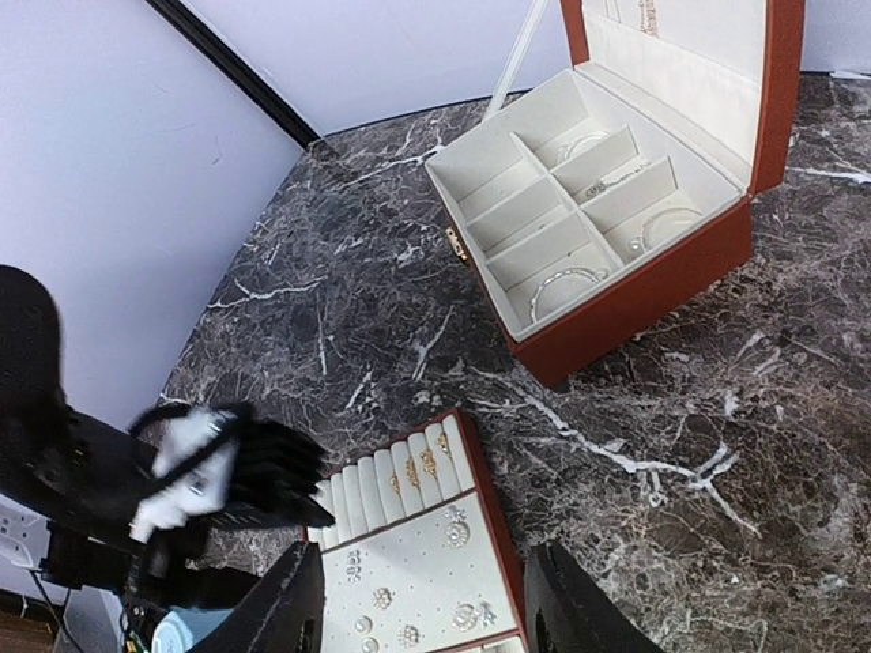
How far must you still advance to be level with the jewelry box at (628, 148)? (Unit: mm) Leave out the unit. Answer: 310
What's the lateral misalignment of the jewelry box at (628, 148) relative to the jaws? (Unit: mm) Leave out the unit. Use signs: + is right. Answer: +168
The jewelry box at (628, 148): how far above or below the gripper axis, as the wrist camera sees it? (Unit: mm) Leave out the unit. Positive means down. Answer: -74
